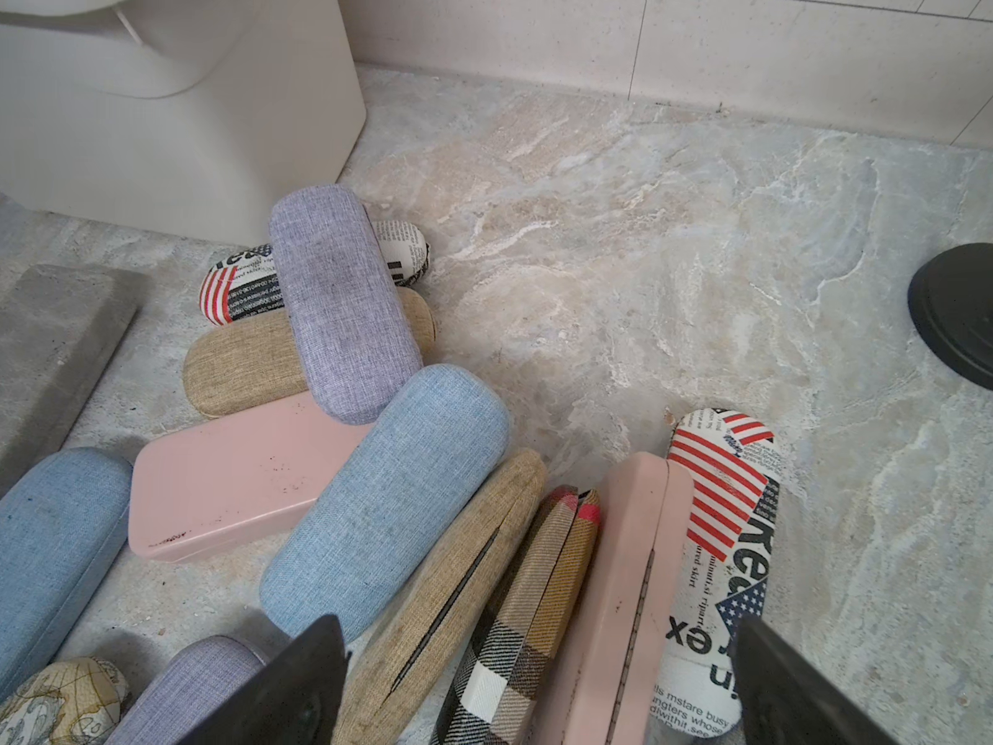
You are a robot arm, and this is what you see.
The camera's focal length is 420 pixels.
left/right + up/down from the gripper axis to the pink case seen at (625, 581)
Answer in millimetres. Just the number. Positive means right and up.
+39, -59

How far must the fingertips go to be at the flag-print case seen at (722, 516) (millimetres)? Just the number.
164

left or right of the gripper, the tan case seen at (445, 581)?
left

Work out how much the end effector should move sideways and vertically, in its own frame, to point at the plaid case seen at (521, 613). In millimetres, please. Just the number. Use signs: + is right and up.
-6, -75

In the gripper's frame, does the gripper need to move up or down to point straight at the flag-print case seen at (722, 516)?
down

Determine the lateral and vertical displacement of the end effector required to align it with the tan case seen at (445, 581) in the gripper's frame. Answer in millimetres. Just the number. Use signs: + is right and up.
-40, -68

